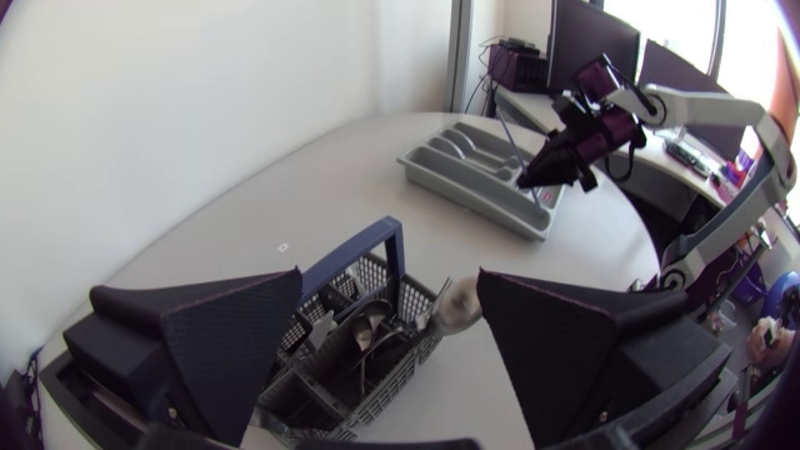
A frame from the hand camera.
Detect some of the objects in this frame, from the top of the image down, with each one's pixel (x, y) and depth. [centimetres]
black computer monitor: [581, 31]; 85.4 cm
gray plastic cutlery tray: [476, 169]; 60.0 cm
metal utensil: [459, 309]; 22.0 cm
metal utensil: [378, 310]; 28.9 cm
metal utensil: [363, 330]; 28.1 cm
gray dishwasher cutlery basket: [308, 393]; 24.4 cm

